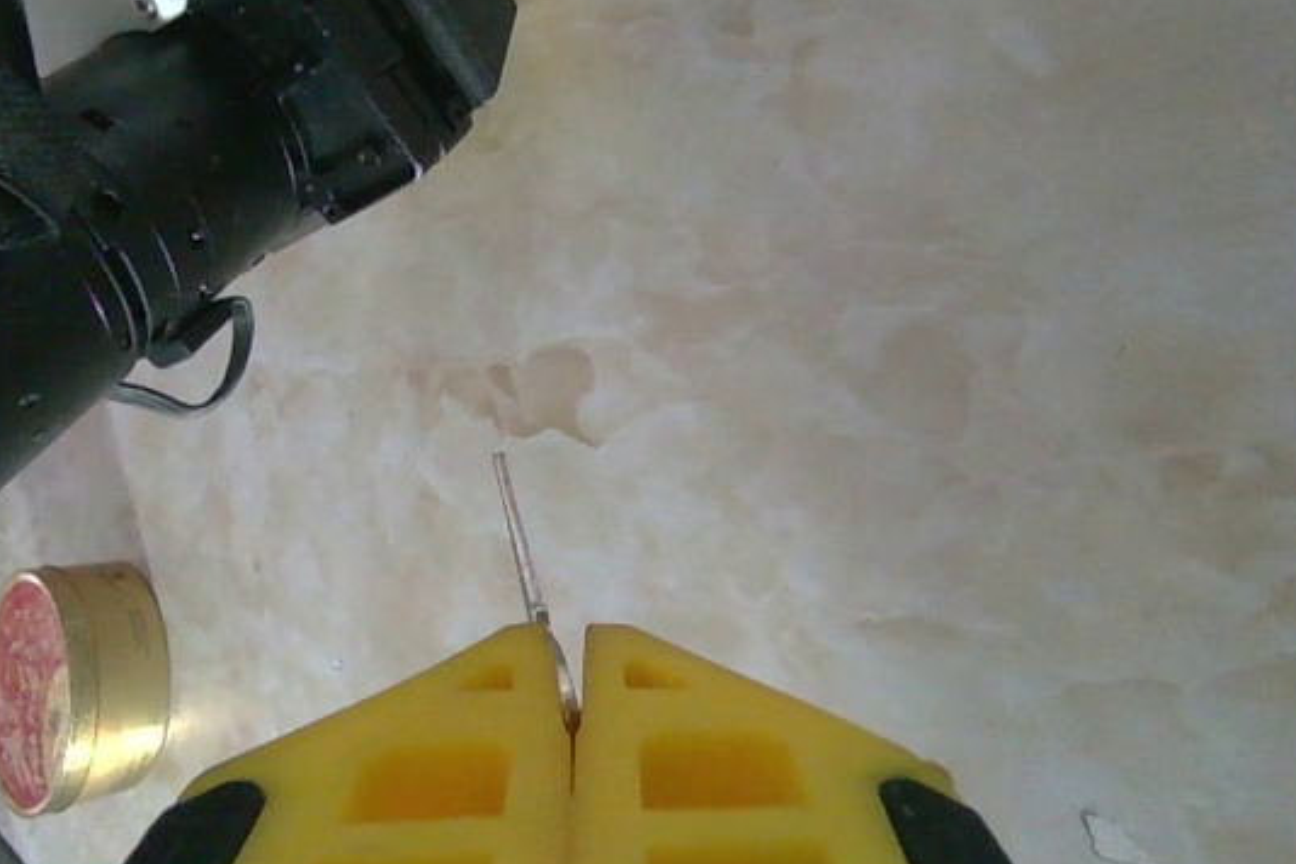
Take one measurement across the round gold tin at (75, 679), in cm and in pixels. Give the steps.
Physical size ≈ 9.0 cm
Edges: (64, 569), (87, 798)
Size in pixels = √((87 - 64)² + (798 - 569)²) = 230 px
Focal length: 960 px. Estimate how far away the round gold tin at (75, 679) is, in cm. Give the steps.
Distance from the camera = focal length · physical size / size in pixels = 960 · 9.0 / 230 = 37.6 cm
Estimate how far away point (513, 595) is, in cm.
26.7
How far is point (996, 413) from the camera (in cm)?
18.6
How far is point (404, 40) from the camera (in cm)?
21.6
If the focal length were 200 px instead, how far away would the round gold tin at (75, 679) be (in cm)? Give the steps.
Distance from the camera = focal length · physical size / size in pixels = 200 · 9.0 / 230 = 7.8 cm
